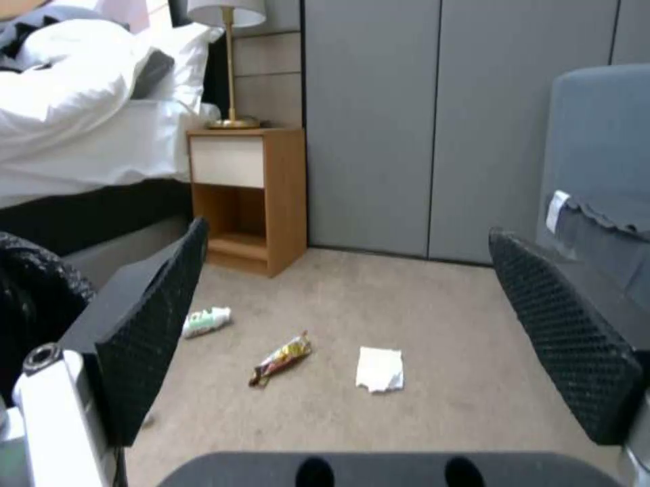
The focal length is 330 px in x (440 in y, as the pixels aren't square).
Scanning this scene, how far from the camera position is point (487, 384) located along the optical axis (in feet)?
2.47

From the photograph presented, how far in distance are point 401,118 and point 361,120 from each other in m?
0.17

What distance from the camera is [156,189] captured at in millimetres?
1234

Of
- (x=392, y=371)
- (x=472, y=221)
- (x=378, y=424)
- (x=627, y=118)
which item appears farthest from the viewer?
(x=472, y=221)

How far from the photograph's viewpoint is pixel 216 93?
5.032 ft

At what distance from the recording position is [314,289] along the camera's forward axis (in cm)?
120.7

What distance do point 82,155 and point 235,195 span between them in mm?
707

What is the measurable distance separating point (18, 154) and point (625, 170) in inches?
64.55

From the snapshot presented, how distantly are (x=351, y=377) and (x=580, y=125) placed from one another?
36.33 inches

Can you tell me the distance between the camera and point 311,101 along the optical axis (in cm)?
143.6

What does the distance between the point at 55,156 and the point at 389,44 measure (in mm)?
1133

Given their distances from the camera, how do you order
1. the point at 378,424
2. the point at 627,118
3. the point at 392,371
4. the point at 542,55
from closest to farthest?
the point at 378,424 → the point at 392,371 → the point at 627,118 → the point at 542,55

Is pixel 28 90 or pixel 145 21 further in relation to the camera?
pixel 145 21

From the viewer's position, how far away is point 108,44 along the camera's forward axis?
1.06 m

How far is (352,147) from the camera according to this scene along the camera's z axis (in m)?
1.43

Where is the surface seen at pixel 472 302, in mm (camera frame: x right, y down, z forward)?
(489, 147, 1099)

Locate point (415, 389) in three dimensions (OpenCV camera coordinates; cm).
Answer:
(20.3, 24.8, 74.9)

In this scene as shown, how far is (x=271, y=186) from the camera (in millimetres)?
1230

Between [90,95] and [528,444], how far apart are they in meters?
1.24

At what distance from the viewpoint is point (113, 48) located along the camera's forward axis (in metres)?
1.06

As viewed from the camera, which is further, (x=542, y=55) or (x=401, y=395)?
(x=542, y=55)

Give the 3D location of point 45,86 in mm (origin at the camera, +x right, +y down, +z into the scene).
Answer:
(-715, -302, 828)
